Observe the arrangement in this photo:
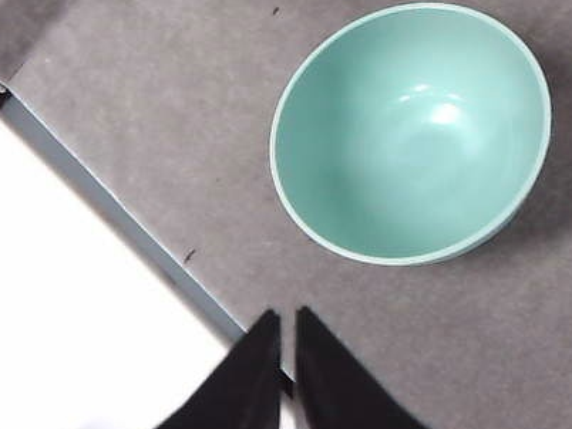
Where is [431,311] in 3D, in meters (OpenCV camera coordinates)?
(0.067, 0.045, 0.299)

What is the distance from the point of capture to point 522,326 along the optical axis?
0.281 m

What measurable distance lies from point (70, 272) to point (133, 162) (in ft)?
0.250

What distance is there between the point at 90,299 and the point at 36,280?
4.6cm

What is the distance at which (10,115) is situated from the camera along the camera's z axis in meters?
0.465

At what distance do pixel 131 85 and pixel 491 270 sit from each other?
25.5 cm

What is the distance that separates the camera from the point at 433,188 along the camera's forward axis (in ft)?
1.024

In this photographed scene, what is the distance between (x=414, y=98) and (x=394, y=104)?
1.0cm

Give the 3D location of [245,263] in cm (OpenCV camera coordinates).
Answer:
(-2.2, 2.6, 34.6)

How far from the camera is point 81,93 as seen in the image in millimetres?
432

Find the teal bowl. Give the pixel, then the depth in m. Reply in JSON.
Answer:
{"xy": [410, 132], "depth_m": 0.325}

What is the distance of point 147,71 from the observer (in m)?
0.414

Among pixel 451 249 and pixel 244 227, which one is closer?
pixel 451 249

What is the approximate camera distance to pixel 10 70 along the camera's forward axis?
0.469 metres

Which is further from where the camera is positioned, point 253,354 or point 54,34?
point 54,34

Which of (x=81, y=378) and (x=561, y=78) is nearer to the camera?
(x=561, y=78)

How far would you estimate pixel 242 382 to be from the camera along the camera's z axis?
9.3 centimetres

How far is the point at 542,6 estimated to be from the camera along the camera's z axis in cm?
31.8
